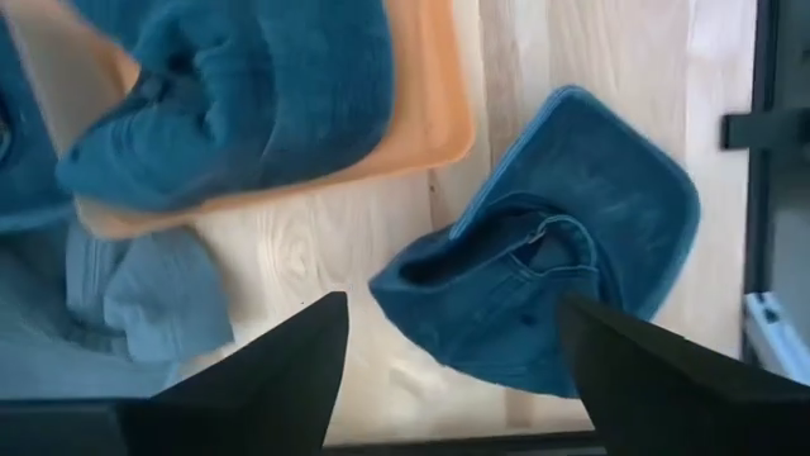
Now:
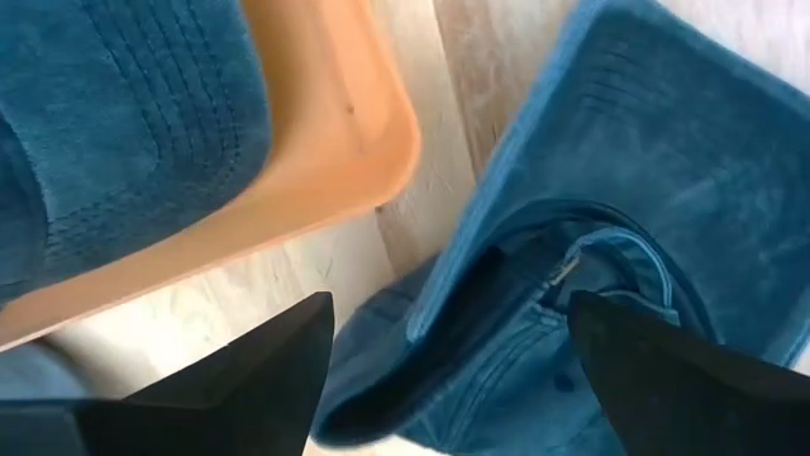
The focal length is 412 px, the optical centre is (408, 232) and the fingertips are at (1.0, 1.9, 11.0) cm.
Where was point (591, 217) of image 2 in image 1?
[554, 211]
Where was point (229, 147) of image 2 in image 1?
[362, 134]
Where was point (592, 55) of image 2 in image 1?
[560, 119]
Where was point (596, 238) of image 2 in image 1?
[556, 220]
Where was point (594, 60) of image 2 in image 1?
[564, 121]
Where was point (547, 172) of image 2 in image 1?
[531, 178]
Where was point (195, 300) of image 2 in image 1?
[302, 229]
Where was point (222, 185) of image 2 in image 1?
[347, 154]
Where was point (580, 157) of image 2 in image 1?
[552, 175]
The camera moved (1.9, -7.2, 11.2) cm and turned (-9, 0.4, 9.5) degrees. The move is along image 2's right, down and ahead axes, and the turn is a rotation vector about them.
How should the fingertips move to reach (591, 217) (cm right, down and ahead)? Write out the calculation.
Match in image 1: (554, 211)
Lens distortion: small
Corrected for the turn = (554, 211) rotated by (9, -0.4, -9.5) degrees = (543, 121)
Parallax in y = 121 − 217 = -96 px
Pixels from centre = 121 − 232 = -111 px
Depth = (focal length × move down − pixels from centre × move ahead) / parallax = (412 × (-7.2) − (-111) × 11.2) / (-96) = (-2966.4 − (-1243.2)) / (-96) = -1723.2 / (-96) = 17.9 cm
Right of the camera = (x − centre x) × depth / focal length = (591 − 408) × 17.9 / 412 = 8.0 cm
Down from the camera = (y − centre y) × depth / focal length = (217 − 232) × 17.9 / 412 = -0.7 cm
From the fingertips = (right, down, depth) − fingertips = (8.0, -0.7, 17.9) − (1.0, 1.9, 11.0) = (7.0, -2.6, 6.9) cm
Between the fingers? no
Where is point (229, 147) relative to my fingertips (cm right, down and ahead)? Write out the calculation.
Match in image 1: (362, 134)
Lens distortion: small
Corrected for the turn = (362, 134) rotated by (9, -0.4, -9.5) degrees = (335, 72)
Parallax in x = 335 − 229 = 106 px
Pixels from centre = 335 − 408 = -73 px
Depth = (focal length × move right − pixels from centre × move ahead) / parallax = (412 × 1.9 − (-73) × 11.2) / 106 = (782.8 − (-817.6)) / 106 = 1600.4 / 106 = 15.1 cm
Right of the camera = (x − centre x) × depth / focal length = (229 − 408) × 15.1 / 412 = -6.6 cm
Down from the camera = (y − centre y) × depth / focal length = (147 − 232) × 15.1 / 412 = -3.1 cm
From the fingertips = (right, down, depth) − fingertips = (-6.6, -3.1, 15.1) − (1.0, 1.9, 11.0) = (-7.6, -5.0, 4.1) cm
Between the fingers? no
